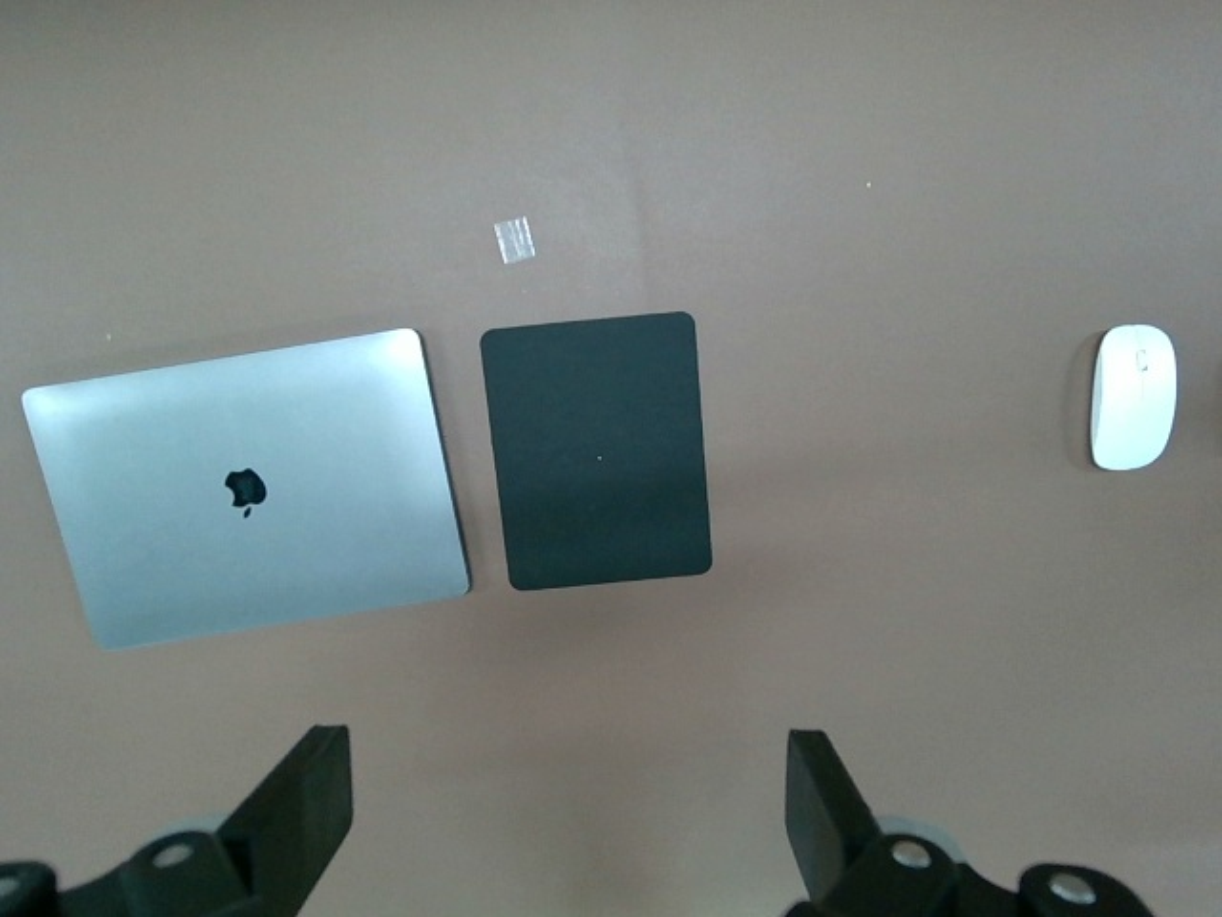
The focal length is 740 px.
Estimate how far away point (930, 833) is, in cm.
63.9
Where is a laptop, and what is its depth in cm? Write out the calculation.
Pixel: (256, 488)
Endpoints: (58, 522), (444, 460)
Span in pixels = sqrt((444 - 58)**2 + (522 - 460)**2) = 391 px
Physical span ~ 30.5 cm
Distance from the camera = focal length * physical span / span in pixels = 740 * 30.5 / 391 = 57.7 cm
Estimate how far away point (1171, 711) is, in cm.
62.7
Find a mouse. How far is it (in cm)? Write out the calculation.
Pixel: (1135, 367)
Endpoints: (1133, 325), (1133, 469)
Span in pixels = 469 - 325 = 144 px
Physical span ~ 11.2 cm
Distance from the camera = focal length * physical span / span in pixels = 740 * 11.2 / 144 = 57.6 cm
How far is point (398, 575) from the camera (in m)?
0.581
